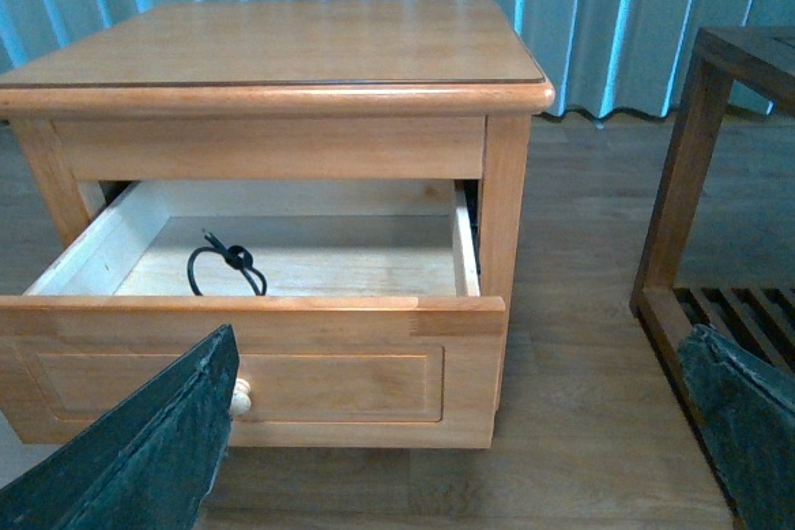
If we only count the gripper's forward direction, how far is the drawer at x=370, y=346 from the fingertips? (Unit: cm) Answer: about 19.2 centimetres
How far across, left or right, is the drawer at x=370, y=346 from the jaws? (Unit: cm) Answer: left: 3.3 centimetres
